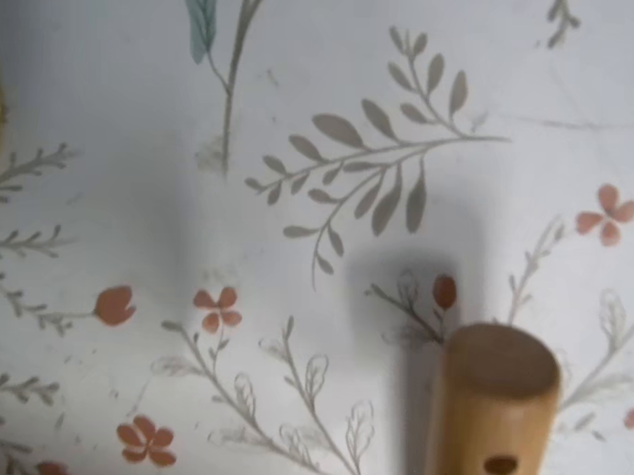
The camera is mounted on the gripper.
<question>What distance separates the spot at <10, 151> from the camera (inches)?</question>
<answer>Close to 4.4 in.</answer>
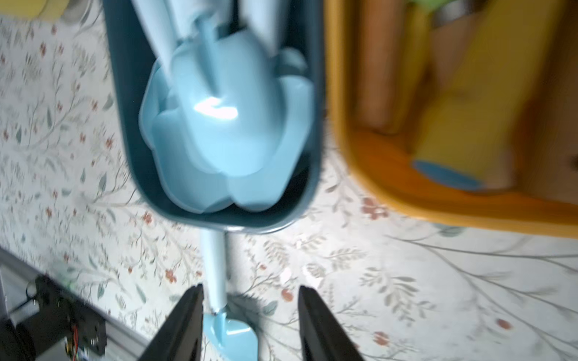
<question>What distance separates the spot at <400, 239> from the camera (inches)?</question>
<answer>Close to 8.0 in.</answer>
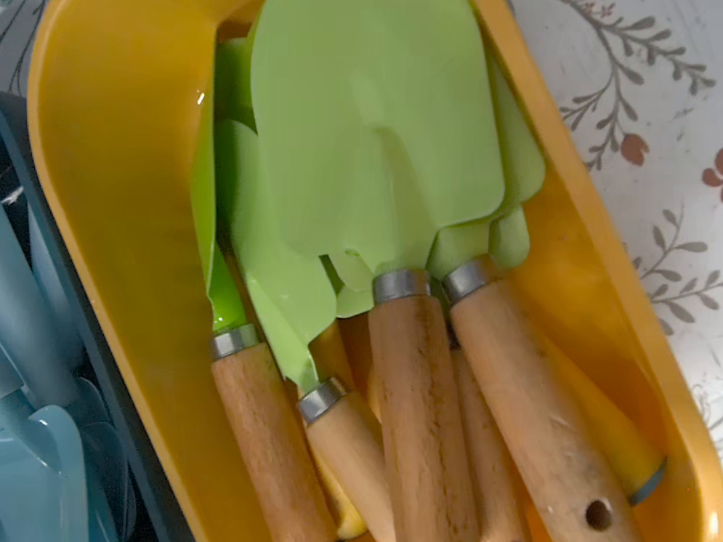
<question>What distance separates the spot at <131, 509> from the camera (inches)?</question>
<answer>Close to 8.8 in.</answer>
